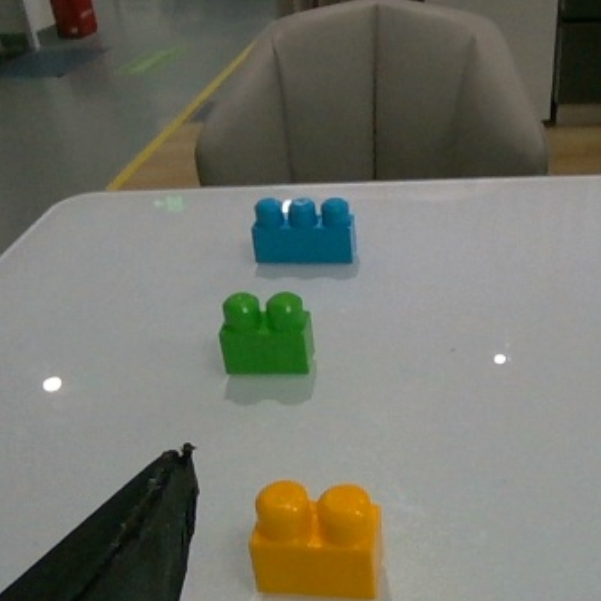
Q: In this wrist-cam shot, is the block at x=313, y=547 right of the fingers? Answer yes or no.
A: No.
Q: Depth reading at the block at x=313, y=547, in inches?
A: 14.1 inches.
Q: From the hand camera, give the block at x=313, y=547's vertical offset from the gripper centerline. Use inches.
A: 8.7 inches down.
